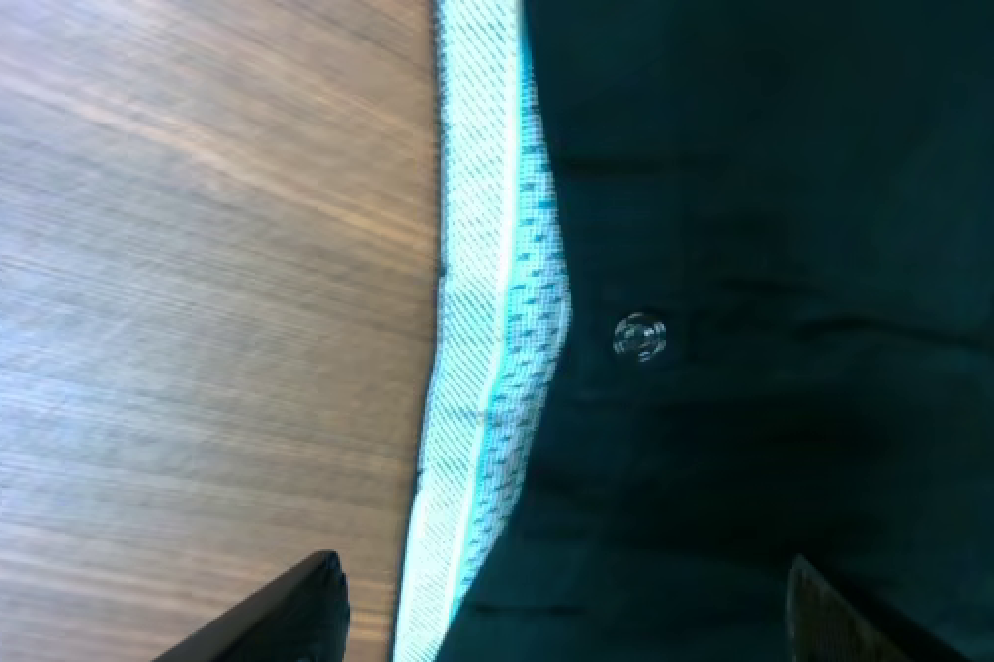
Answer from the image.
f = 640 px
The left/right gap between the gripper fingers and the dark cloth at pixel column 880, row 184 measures 10.1 cm right.
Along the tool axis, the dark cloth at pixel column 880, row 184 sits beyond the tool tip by 14.1 cm.
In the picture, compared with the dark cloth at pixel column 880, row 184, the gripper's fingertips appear lower.
